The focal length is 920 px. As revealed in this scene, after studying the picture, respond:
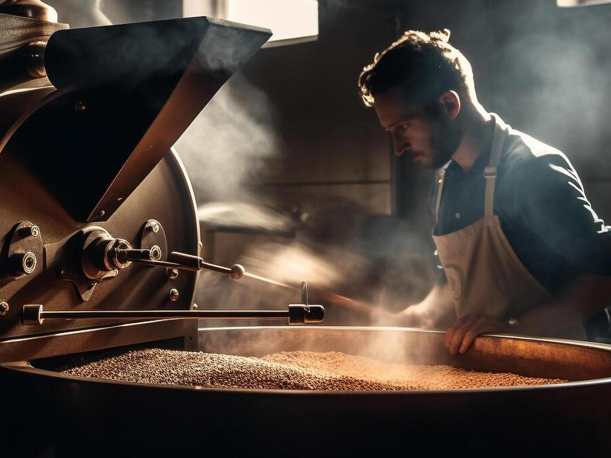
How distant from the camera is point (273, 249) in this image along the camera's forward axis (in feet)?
17.5

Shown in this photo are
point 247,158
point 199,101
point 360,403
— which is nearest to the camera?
point 360,403

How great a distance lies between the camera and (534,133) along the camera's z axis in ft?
14.9

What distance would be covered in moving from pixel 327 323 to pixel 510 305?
1823 millimetres

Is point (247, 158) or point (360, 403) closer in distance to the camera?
point (360, 403)

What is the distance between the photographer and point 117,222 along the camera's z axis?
1.85 metres

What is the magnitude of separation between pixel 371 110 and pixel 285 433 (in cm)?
394

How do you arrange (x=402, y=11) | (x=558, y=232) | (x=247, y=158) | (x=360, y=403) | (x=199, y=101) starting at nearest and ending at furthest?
(x=360, y=403) → (x=199, y=101) → (x=558, y=232) → (x=402, y=11) → (x=247, y=158)

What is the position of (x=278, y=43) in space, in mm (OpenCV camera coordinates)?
(-165, -1137, 5607)

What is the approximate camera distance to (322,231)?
529 centimetres

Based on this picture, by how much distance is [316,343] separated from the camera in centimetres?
226

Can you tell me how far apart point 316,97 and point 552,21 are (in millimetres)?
1437

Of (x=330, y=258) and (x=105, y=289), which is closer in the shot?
(x=105, y=289)

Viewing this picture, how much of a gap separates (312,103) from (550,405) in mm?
4180

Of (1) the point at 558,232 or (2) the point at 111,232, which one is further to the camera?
(1) the point at 558,232

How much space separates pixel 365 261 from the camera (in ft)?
15.8

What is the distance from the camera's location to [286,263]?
5.40m

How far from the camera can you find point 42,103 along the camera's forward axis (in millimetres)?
1631

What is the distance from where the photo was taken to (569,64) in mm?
4450

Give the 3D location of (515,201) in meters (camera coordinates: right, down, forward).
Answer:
(0.57, -0.08, 2.58)

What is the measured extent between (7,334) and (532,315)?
1.41 m

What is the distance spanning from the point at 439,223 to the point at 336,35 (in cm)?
266

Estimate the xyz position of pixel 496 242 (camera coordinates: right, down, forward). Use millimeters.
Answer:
(537, 38, 2666)
